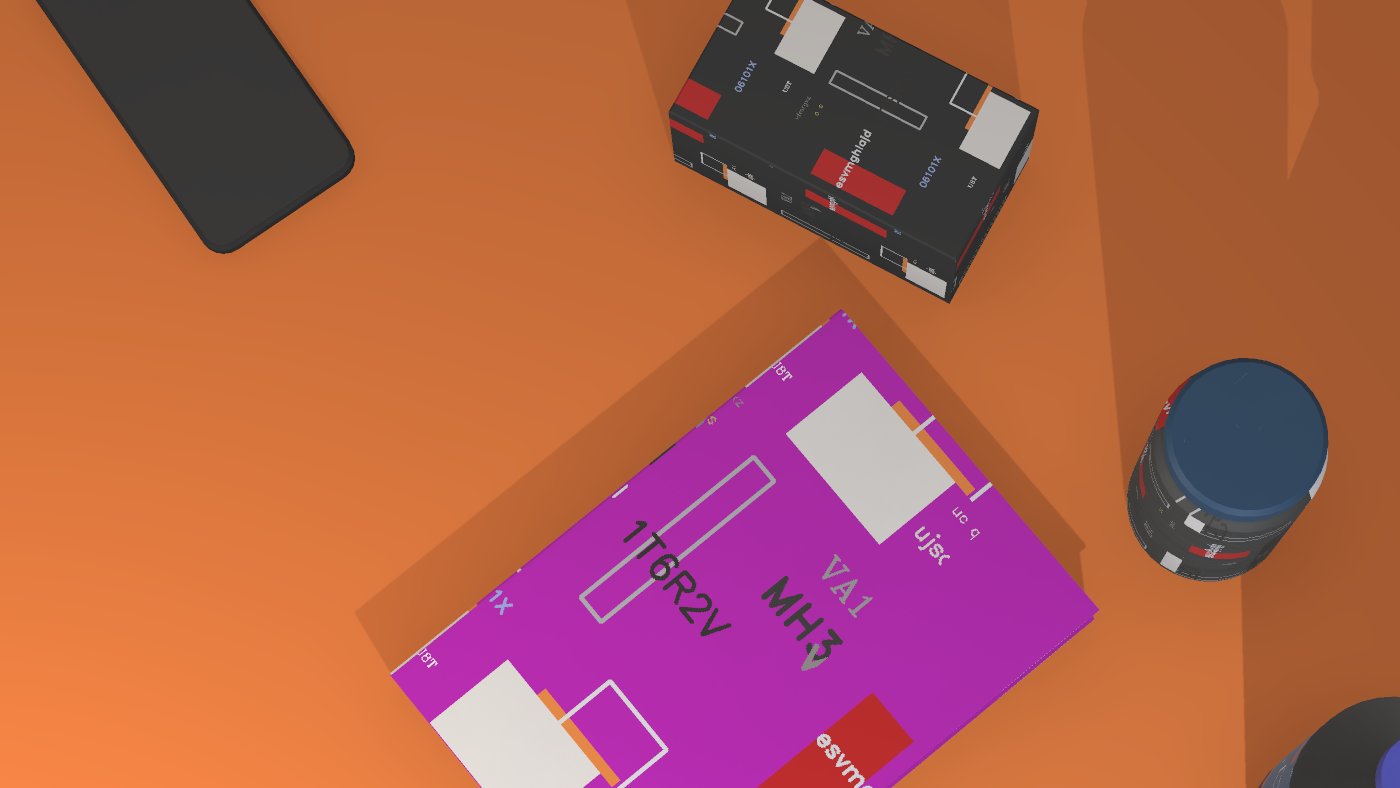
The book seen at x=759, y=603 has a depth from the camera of 1.39 m.
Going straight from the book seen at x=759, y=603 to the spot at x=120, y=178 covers 0.32 m.
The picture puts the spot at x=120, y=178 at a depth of 1.46 m.
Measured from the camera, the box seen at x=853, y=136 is 1.38 m away.
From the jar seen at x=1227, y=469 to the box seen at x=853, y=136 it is 0.21 m.
